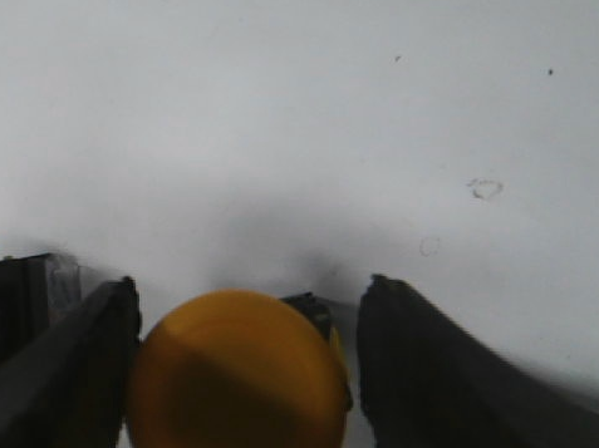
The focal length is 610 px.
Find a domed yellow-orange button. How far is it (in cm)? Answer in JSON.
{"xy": [234, 398], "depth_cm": 10.4}
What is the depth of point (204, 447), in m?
0.103
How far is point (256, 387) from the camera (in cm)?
10.4
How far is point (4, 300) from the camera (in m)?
0.148
